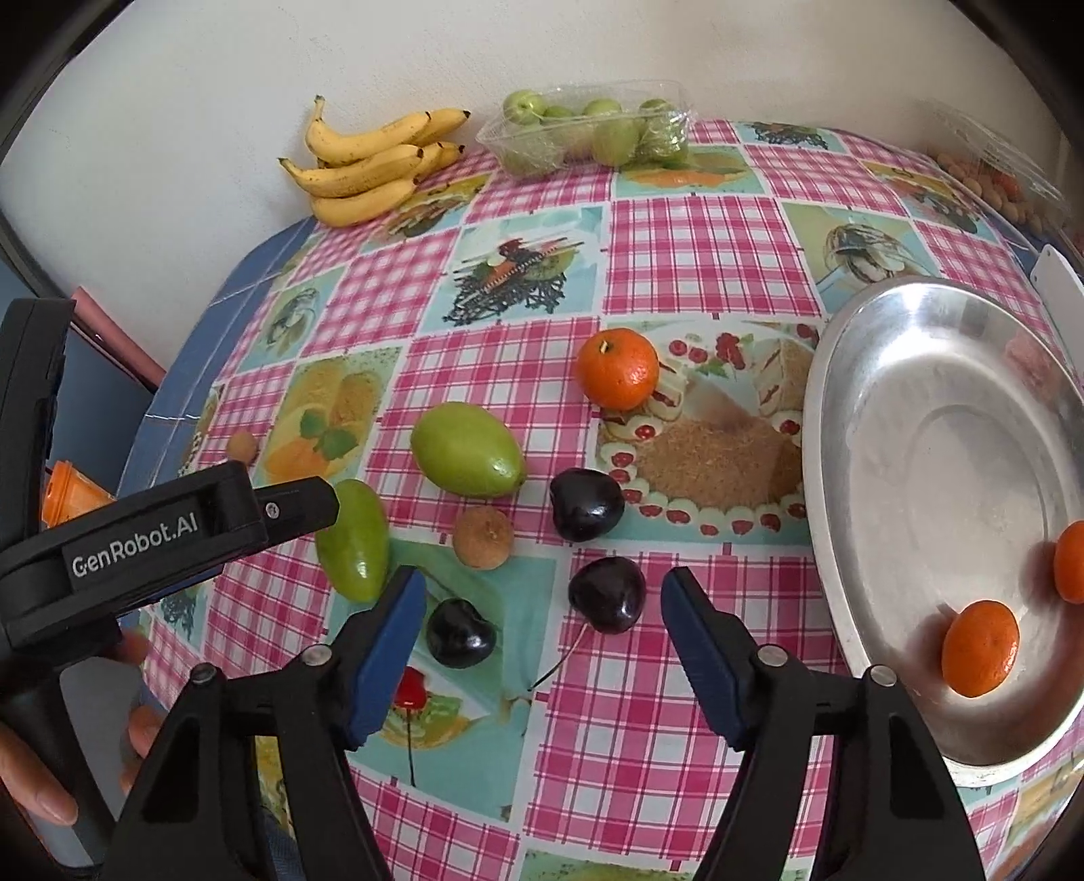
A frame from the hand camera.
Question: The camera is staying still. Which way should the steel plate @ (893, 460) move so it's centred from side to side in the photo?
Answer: Left.

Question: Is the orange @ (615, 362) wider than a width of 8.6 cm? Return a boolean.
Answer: False

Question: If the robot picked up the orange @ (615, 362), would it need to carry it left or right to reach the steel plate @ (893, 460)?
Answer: Right.

